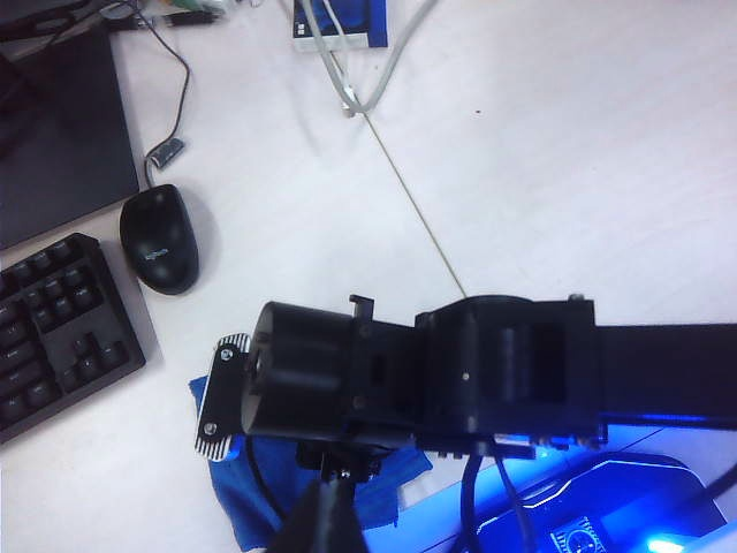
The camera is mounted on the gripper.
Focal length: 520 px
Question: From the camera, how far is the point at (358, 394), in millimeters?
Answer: 222 mm

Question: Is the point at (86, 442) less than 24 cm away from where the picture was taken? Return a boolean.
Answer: false

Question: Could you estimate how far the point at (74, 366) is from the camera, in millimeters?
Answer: 448 mm

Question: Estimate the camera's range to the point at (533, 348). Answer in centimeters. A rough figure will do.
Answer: 20 cm

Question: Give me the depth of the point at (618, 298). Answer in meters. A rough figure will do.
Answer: 0.45 m

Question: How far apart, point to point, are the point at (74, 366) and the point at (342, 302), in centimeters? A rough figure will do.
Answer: 23 cm

